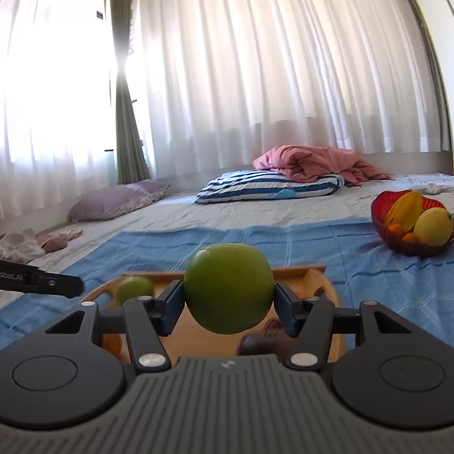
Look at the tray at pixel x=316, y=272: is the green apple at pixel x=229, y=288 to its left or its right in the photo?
left

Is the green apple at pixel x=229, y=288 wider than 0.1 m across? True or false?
false

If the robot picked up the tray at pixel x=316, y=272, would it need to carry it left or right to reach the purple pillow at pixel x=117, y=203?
left

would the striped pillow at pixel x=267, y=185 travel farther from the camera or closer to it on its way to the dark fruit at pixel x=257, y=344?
closer

